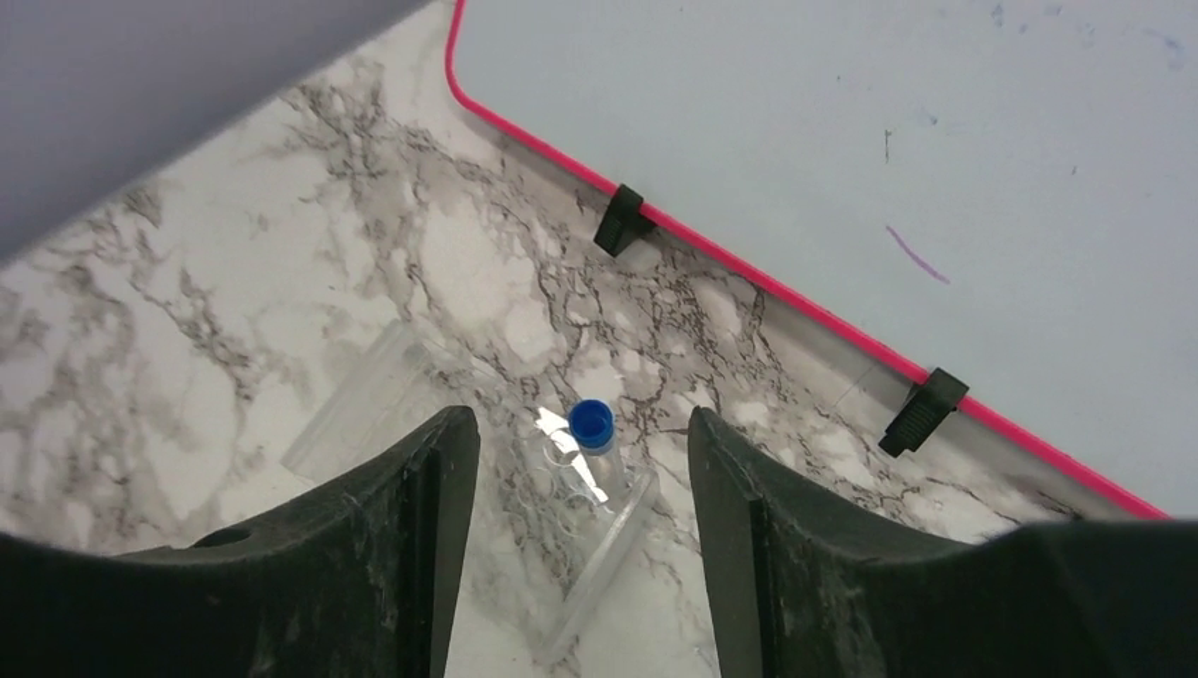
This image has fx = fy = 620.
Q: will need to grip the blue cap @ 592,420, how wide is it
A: 0.5 inches.
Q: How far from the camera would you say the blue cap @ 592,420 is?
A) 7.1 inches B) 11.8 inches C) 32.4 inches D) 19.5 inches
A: A)
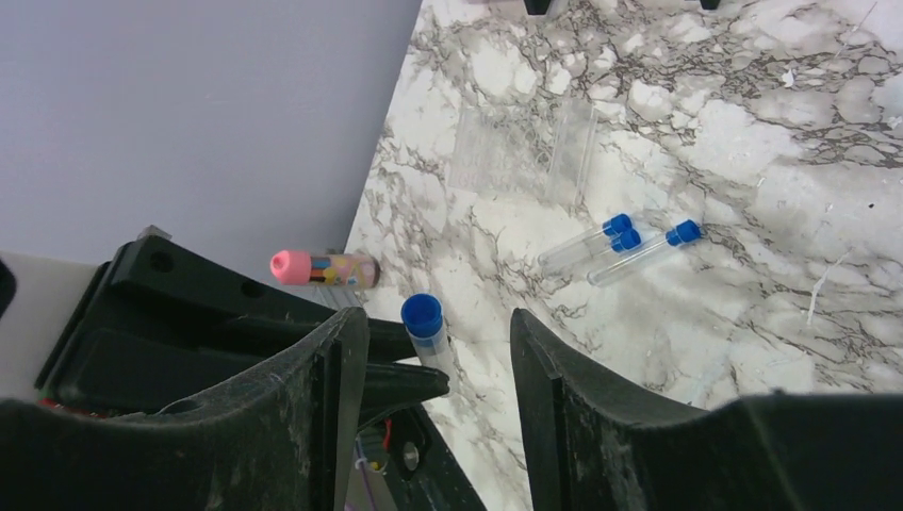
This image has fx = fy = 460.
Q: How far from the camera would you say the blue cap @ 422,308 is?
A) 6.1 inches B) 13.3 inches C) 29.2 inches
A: A)
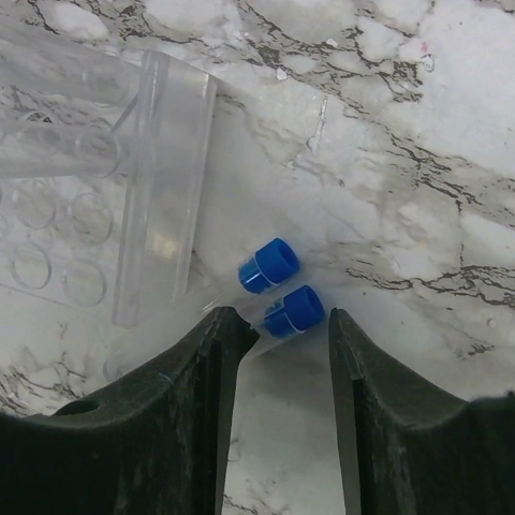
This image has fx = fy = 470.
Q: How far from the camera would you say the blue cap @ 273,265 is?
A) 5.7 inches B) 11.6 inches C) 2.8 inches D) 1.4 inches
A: A)
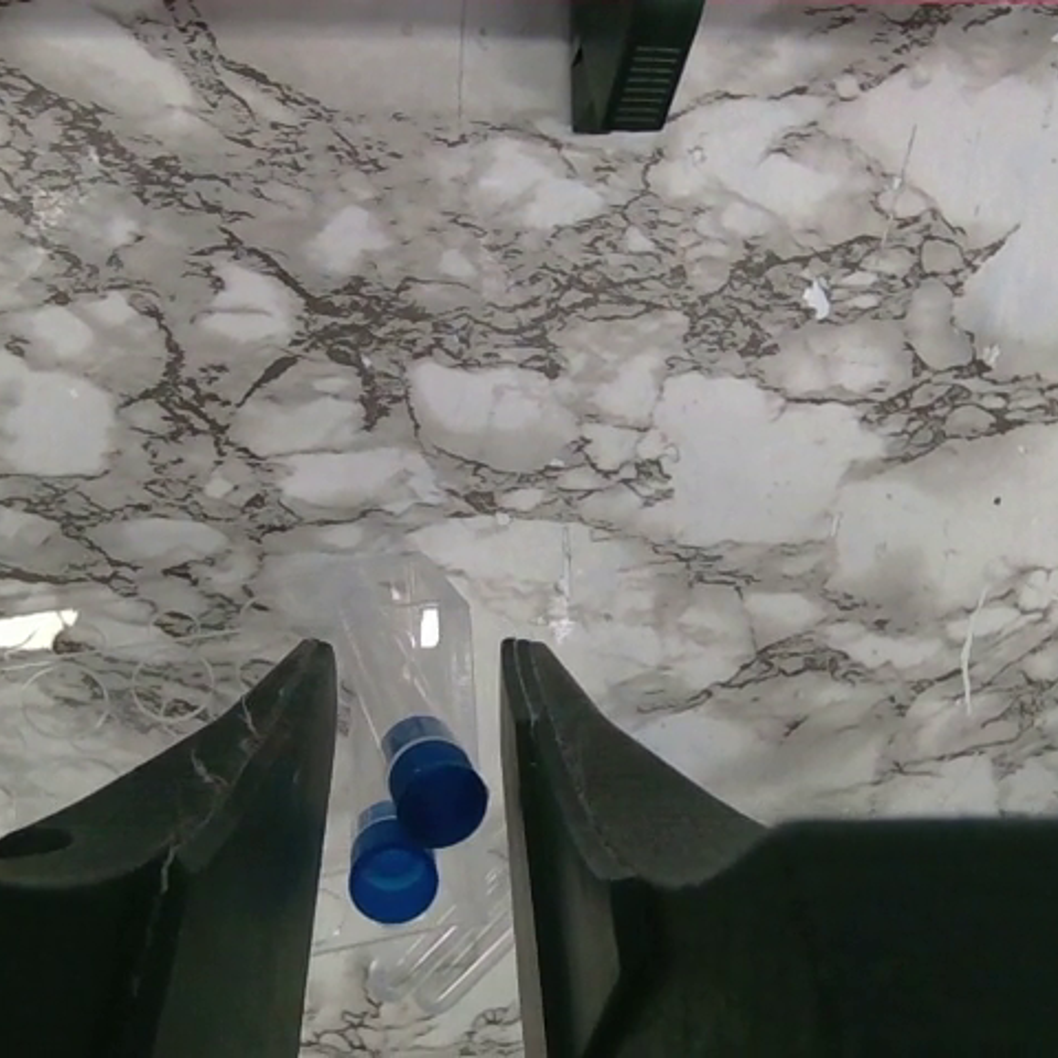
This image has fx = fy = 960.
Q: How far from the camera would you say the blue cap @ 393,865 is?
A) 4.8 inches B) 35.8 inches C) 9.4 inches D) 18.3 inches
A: A)
